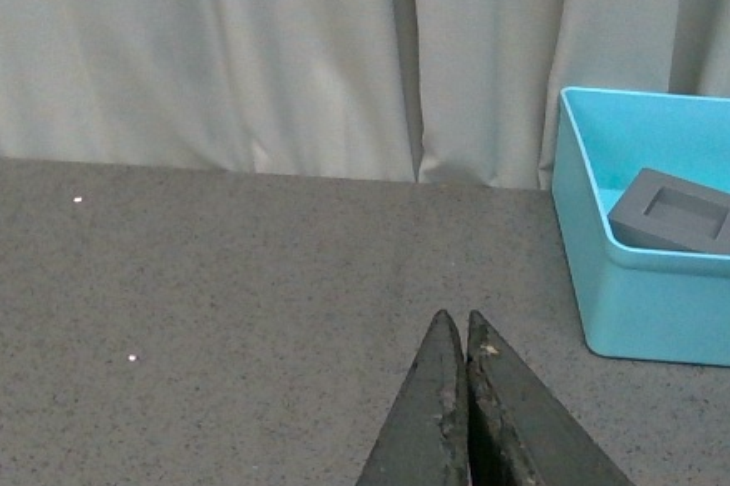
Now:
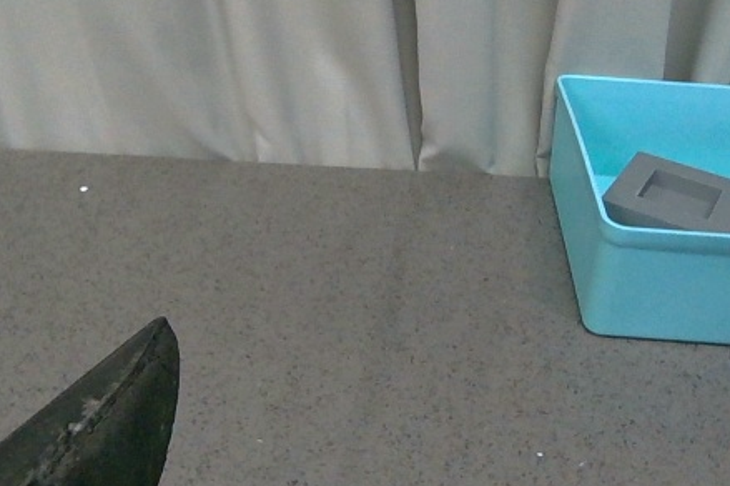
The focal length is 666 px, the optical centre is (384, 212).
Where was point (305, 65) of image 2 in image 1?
[304, 75]
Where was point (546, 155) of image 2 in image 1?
[548, 168]
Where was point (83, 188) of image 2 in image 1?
[77, 199]
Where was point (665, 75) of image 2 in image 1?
[671, 88]
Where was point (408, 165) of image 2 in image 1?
[408, 177]
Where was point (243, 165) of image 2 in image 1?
[240, 176]
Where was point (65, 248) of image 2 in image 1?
[57, 262]
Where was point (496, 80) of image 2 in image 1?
[498, 92]
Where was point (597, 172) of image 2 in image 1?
[602, 187]
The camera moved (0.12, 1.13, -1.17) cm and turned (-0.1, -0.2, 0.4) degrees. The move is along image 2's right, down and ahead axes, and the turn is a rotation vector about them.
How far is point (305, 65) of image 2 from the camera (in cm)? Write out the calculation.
Match in image 1: (304, 75)
Lens distortion: small
Without the rotation = (304, 75) rotated by (0.1, 0.2, -0.4) degrees = (305, 74)
Disparity in y = 74 − 65 = 9 px, too small to triangulate
Depth ≈ 62.4 cm
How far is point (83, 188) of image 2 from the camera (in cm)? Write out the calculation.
Match in image 1: (77, 199)
Lens distortion: small
Without the rotation = (77, 199) rotated by (0.1, 0.2, -0.4) degrees = (80, 200)
Disparity in y = 200 − 188 = 12 px
Pixels from centre = 200 − 212 = -12 px
Depth = (focal length × move down − pixels from centre × move ahead) ÷ disparity = (666 × 1.13 − (-12) × (-1.17)) ÷ 12 = (752.58 − 14.04) ÷ 12 = 738.54 ÷ 12 = 61.5 cm
